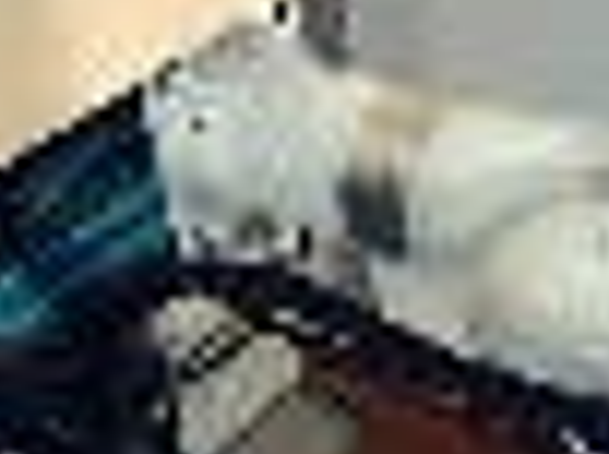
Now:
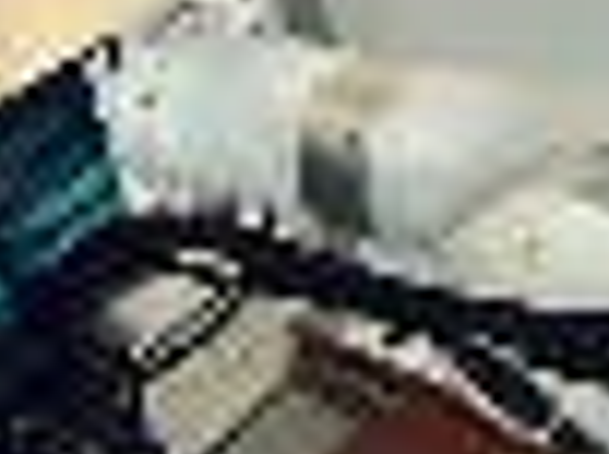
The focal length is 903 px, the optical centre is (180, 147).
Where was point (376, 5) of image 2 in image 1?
[406, 14]
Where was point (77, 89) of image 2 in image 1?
[129, 113]
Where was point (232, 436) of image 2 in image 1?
[245, 434]
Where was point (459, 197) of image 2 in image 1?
[491, 218]
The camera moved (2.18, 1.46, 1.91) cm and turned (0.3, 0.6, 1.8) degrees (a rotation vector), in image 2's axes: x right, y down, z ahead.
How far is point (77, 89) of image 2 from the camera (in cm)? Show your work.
In image 1: (129, 113)
Lens distortion: small
With the camera's turn undone = (129, 113) rotated by (-0.3, -0.6, -1.8) degrees = (119, 119)
Disparity in x = 119 - 77 = 42 px
Pixels from centre = 119 - 180 = -61 px
Depth = (focal length · move right - pixels from centre · move ahead) / disparity = (903 · 2.18 - (-61) · 1.91) / 42 = (1968.54 - (-116.51)) / 42 = 2085.05 / 42 = 49.6 cm
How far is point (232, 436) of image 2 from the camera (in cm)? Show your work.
In image 1: (245, 434)
Lens distortion: too large to triangulate
Depth ≈ 193.2 cm
